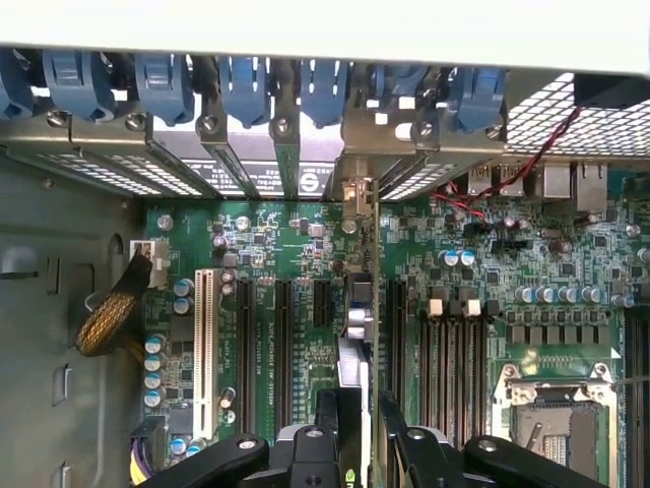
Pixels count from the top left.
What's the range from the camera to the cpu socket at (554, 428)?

It's roughly 23 cm from the lens.

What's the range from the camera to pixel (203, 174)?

It's roughly 16 cm from the lens.

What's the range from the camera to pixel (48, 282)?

It's roughly 14 cm from the lens.

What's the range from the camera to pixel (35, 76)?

It's roughly 10 cm from the lens.

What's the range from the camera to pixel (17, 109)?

It's roughly 10 cm from the lens.

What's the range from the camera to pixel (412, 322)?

It's roughly 22 cm from the lens.

